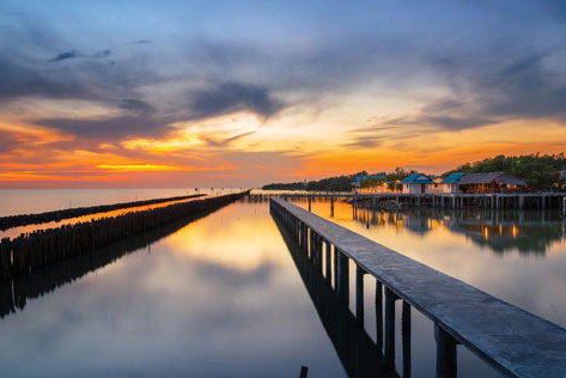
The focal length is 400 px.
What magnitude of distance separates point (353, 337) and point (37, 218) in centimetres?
4065

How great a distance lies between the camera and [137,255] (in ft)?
74.5

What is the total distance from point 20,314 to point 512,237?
2964 centimetres

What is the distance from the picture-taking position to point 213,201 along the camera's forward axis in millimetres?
69890

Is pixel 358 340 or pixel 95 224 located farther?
pixel 95 224

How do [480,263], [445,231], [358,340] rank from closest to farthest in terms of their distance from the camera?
[358,340], [480,263], [445,231]

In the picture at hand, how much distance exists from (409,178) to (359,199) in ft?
35.8

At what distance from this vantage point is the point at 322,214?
173 ft

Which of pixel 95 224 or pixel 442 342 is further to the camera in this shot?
pixel 95 224

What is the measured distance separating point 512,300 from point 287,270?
9.53 m

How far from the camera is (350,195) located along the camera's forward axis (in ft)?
207

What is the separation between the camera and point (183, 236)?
3197 cm

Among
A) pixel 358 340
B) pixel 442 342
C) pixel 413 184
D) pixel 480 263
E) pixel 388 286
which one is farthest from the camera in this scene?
pixel 413 184

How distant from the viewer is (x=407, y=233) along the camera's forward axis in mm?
31868

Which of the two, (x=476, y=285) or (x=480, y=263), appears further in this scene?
(x=480, y=263)

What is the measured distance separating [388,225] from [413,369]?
102 ft

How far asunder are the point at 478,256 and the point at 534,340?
18703 mm

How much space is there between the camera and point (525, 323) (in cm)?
536

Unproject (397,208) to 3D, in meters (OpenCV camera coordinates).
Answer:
(17.24, 3.03, 59.31)

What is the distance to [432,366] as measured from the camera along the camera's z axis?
8.20 m

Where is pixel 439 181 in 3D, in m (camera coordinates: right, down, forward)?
(30.84, -1.43, 77.77)

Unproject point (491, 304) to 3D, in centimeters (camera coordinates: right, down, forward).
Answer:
(337, 187, 628)

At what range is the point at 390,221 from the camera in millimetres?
41817
